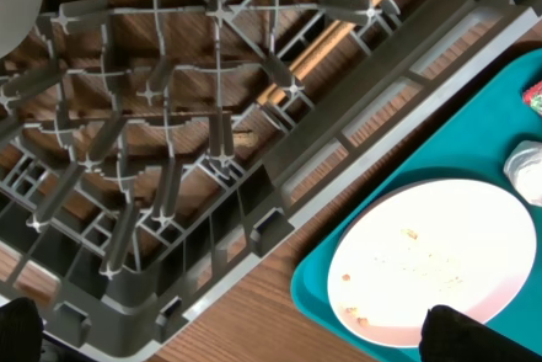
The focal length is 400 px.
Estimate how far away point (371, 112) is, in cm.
23.7
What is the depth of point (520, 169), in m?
0.310
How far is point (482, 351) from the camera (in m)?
0.073
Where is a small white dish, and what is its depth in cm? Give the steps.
Location: (435, 248)
Endpoints: (329, 294), (533, 224)
Size in pixels = √((533 − 329)² + (294 − 224)²) = 216 px
Physical size ≈ 18.4 cm
Distance = focal length × physical size / size in pixels = 400 × 18.4 / 216 = 34.1 cm
